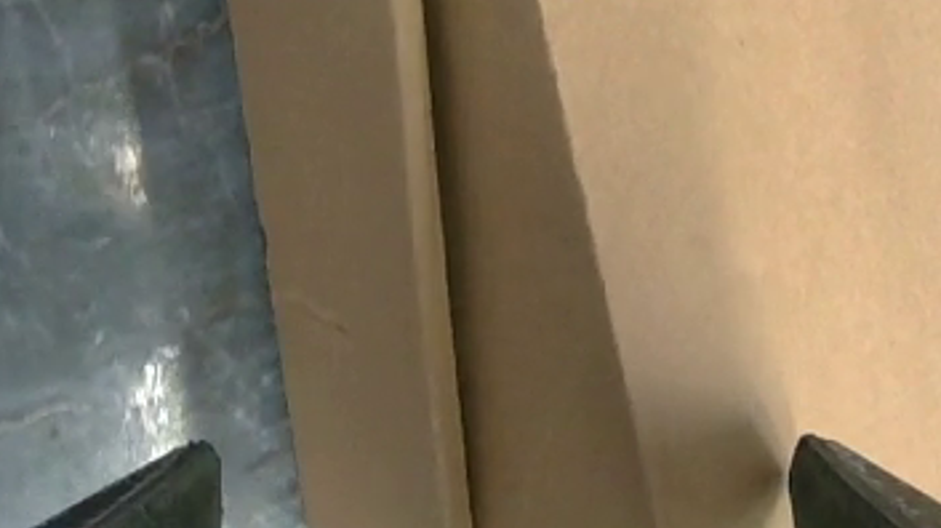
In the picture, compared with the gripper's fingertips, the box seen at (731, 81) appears higher.
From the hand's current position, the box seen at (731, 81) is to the right.
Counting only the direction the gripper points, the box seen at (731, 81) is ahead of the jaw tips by 3.7 cm.
